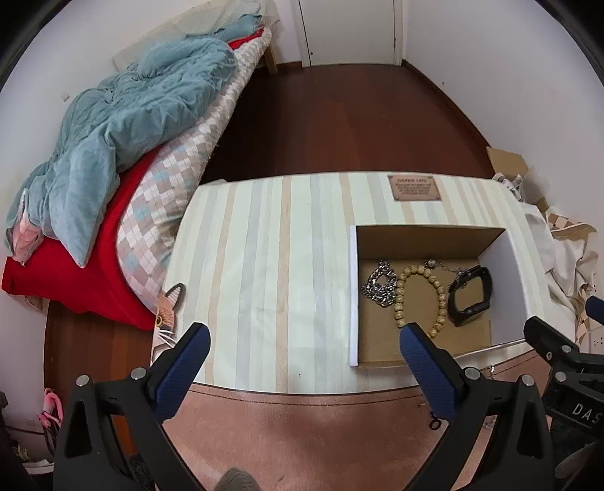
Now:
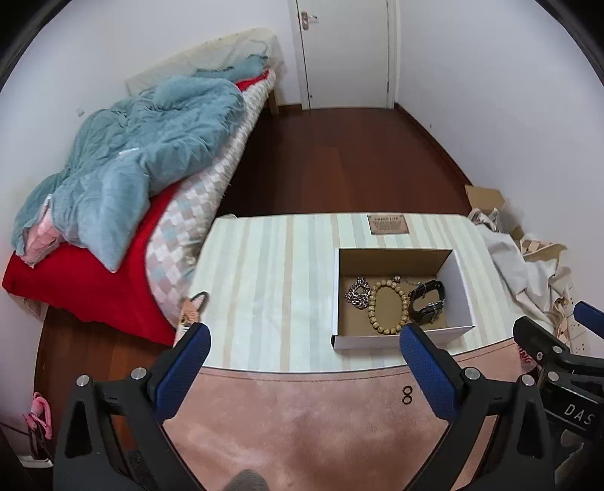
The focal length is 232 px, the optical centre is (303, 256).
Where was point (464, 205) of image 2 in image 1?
[484, 169]
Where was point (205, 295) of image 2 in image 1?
[181, 287]
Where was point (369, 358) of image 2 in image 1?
[393, 376]
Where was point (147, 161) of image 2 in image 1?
[111, 131]
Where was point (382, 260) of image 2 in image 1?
[416, 240]
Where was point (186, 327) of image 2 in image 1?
[161, 330]
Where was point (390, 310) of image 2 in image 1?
[425, 310]
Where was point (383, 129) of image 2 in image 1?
[391, 85]
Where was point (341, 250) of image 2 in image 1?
[359, 227]
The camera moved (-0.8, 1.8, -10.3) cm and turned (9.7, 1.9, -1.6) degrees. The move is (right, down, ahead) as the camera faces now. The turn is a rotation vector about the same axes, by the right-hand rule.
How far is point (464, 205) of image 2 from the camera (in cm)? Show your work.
Match in image 1: (484, 169)
Lens distortion: too large to triangulate
Estimated depth: about 104.8 cm
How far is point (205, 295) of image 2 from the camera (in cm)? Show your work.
Match in image 1: (181, 287)
Lens distortion: too large to triangulate
Estimated depth: about 36.6 cm
